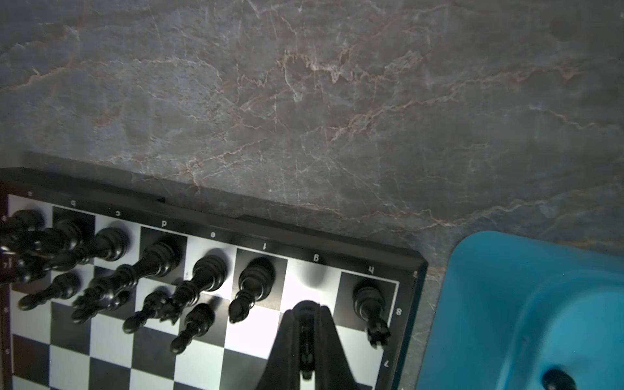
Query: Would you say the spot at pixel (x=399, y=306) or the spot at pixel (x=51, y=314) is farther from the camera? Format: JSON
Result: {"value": "spot at pixel (x=51, y=314)"}
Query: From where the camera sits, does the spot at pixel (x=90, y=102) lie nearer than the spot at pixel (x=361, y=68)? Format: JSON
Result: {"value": false}
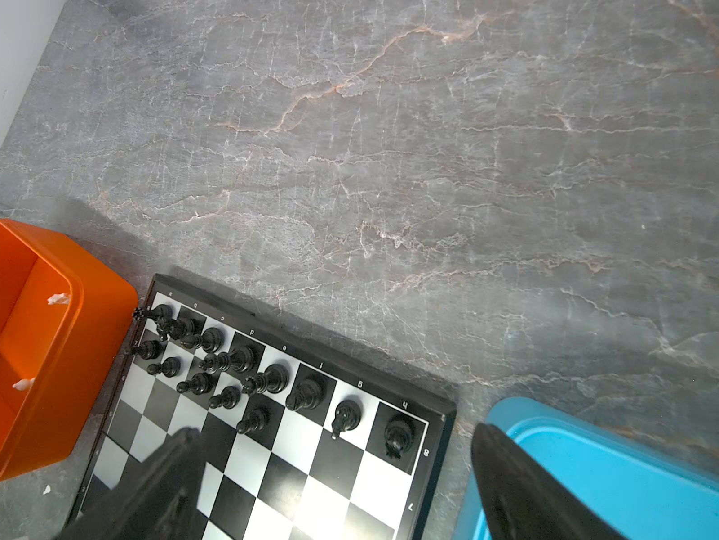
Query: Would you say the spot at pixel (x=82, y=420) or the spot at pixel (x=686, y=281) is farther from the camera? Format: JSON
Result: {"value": "spot at pixel (x=82, y=420)"}
